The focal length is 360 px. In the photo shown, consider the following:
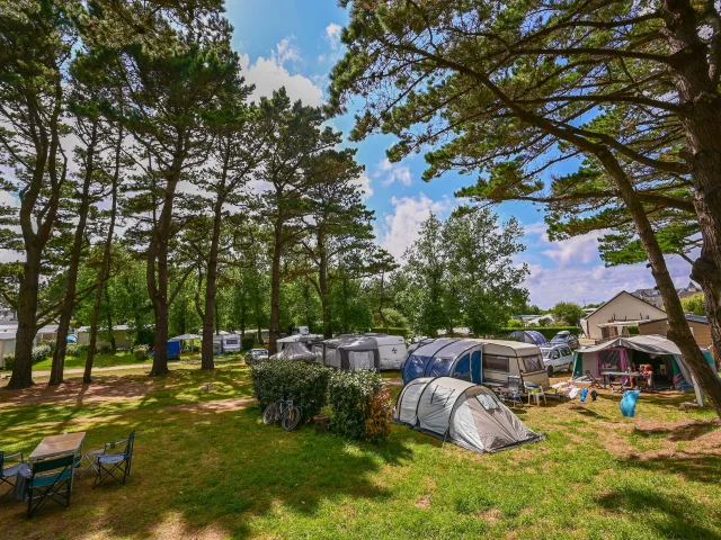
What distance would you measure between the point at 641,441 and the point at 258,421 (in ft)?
31.3

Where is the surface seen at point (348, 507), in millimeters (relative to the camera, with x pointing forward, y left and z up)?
(5367, 176, -3546)

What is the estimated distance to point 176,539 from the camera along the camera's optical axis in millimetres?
4617

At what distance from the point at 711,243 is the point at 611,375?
43.1ft

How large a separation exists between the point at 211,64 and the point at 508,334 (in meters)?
28.7

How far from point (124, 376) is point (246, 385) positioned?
27.1ft

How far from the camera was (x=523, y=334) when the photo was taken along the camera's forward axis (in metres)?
29.5

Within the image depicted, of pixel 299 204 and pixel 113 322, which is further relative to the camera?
pixel 113 322

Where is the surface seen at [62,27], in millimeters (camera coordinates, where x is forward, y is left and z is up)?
(14398, 11898, 9694)

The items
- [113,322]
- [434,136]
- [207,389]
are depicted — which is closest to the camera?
[434,136]

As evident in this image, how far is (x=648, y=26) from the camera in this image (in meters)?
6.45

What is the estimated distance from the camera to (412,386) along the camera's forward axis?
1004cm

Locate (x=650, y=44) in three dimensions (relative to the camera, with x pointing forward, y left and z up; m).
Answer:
(6.63, -5.34, 4.15)

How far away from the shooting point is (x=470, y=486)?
236 inches

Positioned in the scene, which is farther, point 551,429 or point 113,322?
point 113,322

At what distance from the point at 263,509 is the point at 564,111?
9291 millimetres

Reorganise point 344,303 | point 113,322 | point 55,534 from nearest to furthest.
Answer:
point 55,534, point 344,303, point 113,322

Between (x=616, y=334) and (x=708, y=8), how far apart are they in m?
32.8

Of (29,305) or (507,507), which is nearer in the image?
(507,507)

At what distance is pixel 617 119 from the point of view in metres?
8.02

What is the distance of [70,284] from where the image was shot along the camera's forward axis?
16.8m

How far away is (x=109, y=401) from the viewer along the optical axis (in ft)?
43.7

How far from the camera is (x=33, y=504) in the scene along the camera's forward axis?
5480 mm
